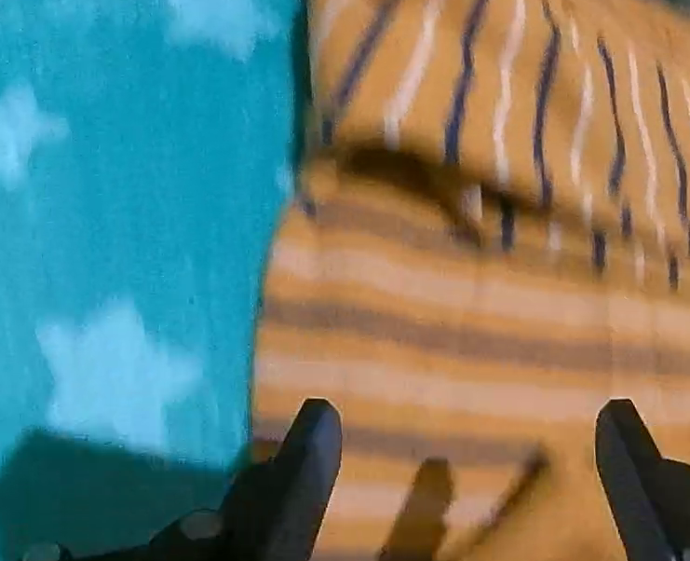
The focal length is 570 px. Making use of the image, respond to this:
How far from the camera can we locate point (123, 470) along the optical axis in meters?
0.170

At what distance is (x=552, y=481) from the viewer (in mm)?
187

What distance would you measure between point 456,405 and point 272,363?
0.064 meters

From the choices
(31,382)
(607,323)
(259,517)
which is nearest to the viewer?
(259,517)

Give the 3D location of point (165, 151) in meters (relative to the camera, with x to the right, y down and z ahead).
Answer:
(-0.072, -0.049, 0.214)

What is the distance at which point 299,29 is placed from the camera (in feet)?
0.822

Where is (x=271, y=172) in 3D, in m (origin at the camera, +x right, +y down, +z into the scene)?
(-0.029, -0.041, 0.221)

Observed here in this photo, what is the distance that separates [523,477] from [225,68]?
0.663 feet

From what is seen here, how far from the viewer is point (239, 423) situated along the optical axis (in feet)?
0.602

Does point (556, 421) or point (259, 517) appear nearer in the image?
point (259, 517)

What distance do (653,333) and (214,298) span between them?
0.576 feet

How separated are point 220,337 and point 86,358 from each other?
0.158ft

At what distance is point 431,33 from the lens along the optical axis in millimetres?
222

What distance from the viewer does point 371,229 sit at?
211 mm

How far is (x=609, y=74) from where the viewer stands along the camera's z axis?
253 millimetres

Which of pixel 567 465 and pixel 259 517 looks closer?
pixel 259 517

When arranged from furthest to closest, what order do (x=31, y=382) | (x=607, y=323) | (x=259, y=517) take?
(x=607, y=323)
(x=31, y=382)
(x=259, y=517)

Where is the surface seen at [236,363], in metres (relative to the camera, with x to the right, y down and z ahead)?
(-0.037, 0.028, 0.191)

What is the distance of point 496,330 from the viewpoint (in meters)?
0.207

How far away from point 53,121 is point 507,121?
0.609 feet

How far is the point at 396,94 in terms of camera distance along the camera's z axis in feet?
0.645

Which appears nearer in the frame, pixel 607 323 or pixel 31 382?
pixel 31 382

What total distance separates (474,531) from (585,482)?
0.047 metres
